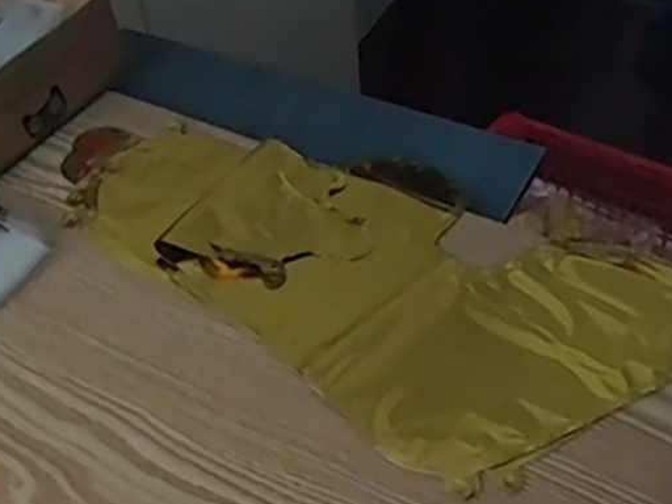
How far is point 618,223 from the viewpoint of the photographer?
3.614 feet

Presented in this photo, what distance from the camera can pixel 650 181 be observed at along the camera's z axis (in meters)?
1.036

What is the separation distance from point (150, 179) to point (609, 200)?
2.222 feet

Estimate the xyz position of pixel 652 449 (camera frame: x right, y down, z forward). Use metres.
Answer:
(0.167, 0.104, 0.459)

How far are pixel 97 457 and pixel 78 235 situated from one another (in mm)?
179

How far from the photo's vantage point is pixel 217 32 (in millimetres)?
1520

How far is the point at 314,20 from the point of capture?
5.110 feet

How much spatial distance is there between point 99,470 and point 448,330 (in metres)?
0.211

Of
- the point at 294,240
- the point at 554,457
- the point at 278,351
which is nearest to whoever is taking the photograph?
the point at 554,457

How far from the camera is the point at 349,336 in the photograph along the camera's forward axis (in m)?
0.524

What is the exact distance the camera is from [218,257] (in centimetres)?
57.3

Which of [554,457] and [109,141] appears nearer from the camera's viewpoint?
[554,457]

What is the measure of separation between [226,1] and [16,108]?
88.0 cm

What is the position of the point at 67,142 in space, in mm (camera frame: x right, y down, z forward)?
(-201, -82, 675)

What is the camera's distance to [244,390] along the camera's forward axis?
19.93 inches

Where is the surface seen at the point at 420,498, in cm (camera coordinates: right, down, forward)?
(4.3, 12.6, 44.9)

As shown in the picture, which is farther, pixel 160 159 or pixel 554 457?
pixel 160 159

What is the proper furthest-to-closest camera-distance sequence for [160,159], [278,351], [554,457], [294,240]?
[160,159]
[294,240]
[278,351]
[554,457]

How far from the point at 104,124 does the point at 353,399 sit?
32.3 cm

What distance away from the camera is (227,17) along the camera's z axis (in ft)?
4.962

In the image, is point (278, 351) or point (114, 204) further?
point (114, 204)

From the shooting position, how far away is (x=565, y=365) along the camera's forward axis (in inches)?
19.83

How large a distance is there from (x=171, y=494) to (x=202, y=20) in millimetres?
1160
